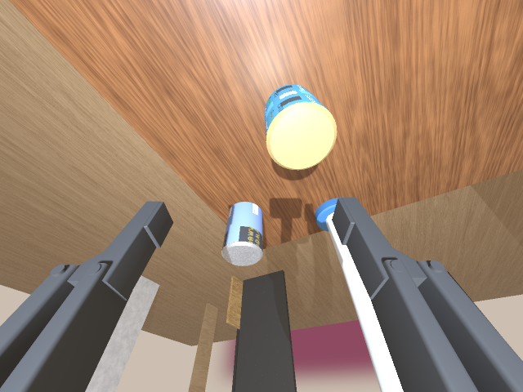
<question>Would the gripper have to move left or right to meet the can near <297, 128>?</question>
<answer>Right.</answer>
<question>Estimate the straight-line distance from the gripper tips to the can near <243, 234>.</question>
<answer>It's 0.211 m.</answer>
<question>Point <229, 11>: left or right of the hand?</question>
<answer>Left, that's it.</answer>
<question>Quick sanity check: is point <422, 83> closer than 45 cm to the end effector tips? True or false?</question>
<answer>True.</answer>
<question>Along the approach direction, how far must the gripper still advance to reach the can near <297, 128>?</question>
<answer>Still 0.100 m.</answer>
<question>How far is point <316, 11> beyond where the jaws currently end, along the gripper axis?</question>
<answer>Approximately 0.208 m.</answer>
